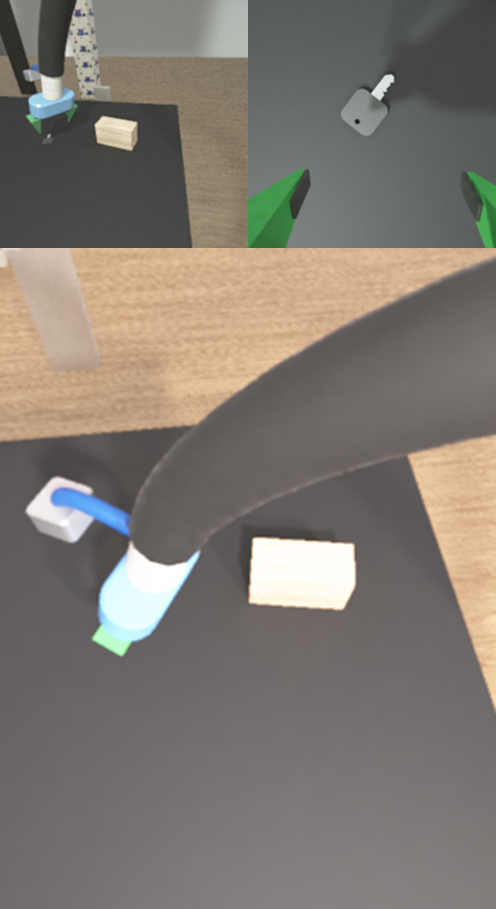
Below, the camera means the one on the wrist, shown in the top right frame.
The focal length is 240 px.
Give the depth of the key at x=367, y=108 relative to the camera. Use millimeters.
~171 millimeters
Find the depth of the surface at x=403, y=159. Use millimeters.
~176 millimeters
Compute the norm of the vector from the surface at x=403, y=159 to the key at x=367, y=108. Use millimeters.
~46 millimeters
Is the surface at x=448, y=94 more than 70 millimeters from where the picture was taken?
yes
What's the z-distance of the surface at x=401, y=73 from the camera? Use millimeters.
~169 millimeters
